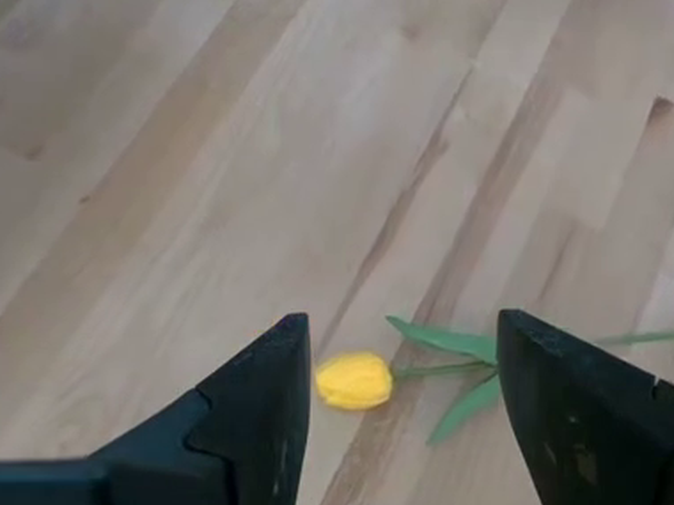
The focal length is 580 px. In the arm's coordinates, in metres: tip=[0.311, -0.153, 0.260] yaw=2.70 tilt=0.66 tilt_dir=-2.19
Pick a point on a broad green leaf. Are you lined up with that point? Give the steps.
Broad green leaf: pixel (474, 346)
Spot straight below the gripper: (308, 384)
Error right in the picture ≈ 0.108 m
Error up in the picture ≈ 0.024 m
Picture right, in the arm's axes = (cos(yaw), sin(yaw)) = (cos(2.70), sin(2.70)) = (-0.904, 0.427)
Picture up, in the arm's axes = (-sin(yaw), cos(yaw)) = (-0.427, -0.904)
Move = error right · picture right + error up · picture up = 0.108 · (-0.904, 0.427) + 0.024 · (-0.427, -0.904) = (-0.108, 0.024) m
Target = tip + move = (0.311, -0.153) + (-0.108, 0.024) = (0.203, -0.129) m
Distance to move = √((-0.108)² + 0.024²) = 0.111 m
Lined up (within 0.02 m)? 0.111 ≥ 0.02, so no
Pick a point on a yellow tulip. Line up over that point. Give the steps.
Yellow tulip: pixel (352, 376)
Spot straight below the gripper: (308, 384)
Error right in the picture ≈ 0.024 m
Error up in the picture ≈ 0.004 m
Picture right, in the arm's axes = (cos(yaw), sin(yaw)) = (cos(2.70), sin(2.70)) = (-0.904, 0.427)
Picture up, in the arm's axes = (-sin(yaw), cos(yaw)) = (-0.427, -0.904)
Move = error right · picture right + error up · picture up = 0.024 · (-0.904, 0.427) + 0.004 · (-0.427, -0.904) = (-0.023, 0.007) m
Target = tip + move = (0.311, -0.153) + (-0.023, 0.007) = (0.288, -0.146) m
Distance to move = √((-0.023)² + 0.007²) = 0.024 m
Already lined up (within 0.02 m)? 0.024 ≥ 0.02, so no
